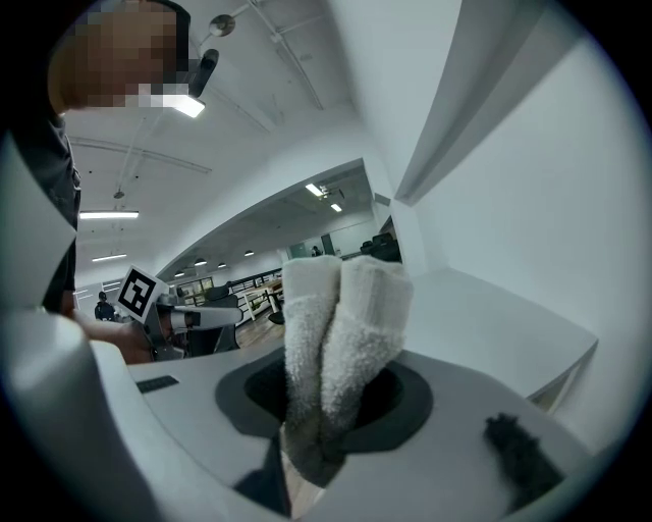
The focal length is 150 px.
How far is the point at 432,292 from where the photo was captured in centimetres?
69.7

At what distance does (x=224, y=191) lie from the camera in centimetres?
243.8

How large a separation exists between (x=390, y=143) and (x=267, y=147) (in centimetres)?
208.4

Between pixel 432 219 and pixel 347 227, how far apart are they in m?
4.662

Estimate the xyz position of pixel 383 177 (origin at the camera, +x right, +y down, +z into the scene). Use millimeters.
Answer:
(642, -975, 1596)

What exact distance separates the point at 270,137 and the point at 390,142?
2129mm

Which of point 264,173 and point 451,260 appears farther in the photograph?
point 264,173

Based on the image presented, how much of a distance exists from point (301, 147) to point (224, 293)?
216.7cm

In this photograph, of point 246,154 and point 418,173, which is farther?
point 246,154

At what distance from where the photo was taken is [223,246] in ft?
18.424

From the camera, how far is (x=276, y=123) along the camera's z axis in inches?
76.41

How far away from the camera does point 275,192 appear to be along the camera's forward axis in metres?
2.115

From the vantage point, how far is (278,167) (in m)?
2.064

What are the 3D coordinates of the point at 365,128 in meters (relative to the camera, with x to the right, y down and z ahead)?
(0.494, -1.776, 1.643)

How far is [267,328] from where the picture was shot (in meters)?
2.881

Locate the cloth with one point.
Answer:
[341,337]

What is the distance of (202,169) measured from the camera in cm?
237.6

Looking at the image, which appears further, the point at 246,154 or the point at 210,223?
the point at 210,223
